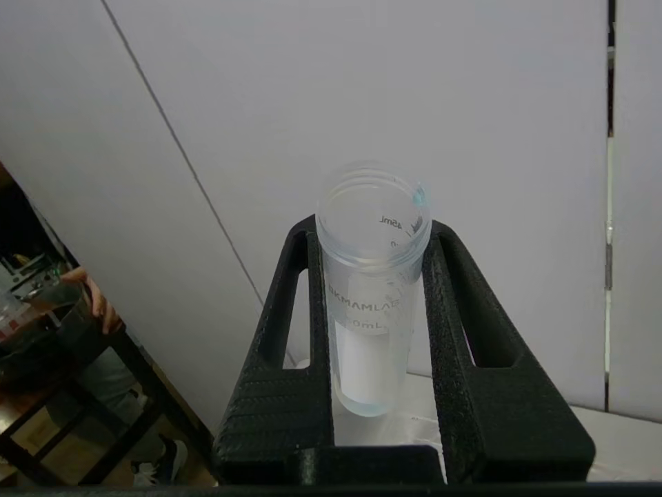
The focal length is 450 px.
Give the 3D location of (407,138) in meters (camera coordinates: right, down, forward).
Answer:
(0.062, -0.090, 0.363)

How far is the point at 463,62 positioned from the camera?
306mm

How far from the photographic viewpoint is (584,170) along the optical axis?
12.38 inches

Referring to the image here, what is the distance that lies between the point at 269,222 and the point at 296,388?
441 millimetres

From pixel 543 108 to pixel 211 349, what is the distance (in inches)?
27.13

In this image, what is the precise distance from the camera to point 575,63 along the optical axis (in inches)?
10.90

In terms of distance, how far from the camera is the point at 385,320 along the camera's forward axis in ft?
0.429

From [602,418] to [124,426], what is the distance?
96.0cm

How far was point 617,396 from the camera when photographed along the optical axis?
1.385ft

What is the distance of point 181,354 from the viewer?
89.5 cm

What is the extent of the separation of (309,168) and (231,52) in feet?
0.402

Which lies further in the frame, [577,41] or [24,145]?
[24,145]

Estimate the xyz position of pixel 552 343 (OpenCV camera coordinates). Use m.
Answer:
(0.213, 0.091, 0.422)

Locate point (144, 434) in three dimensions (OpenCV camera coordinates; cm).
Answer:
(-44.0, 43.9, 105.5)

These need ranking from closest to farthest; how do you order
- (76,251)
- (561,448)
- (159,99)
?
(561,448) → (159,99) → (76,251)

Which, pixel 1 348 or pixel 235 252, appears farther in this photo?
pixel 1 348

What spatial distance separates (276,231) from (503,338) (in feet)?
1.445

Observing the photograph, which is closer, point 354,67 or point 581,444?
point 581,444

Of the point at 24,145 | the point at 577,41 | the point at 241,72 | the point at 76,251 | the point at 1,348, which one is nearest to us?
the point at 577,41

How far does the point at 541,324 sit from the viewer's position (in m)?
0.415

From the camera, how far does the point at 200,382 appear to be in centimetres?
94.9

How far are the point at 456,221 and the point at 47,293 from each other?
3.255 feet

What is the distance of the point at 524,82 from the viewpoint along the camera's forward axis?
297 mm
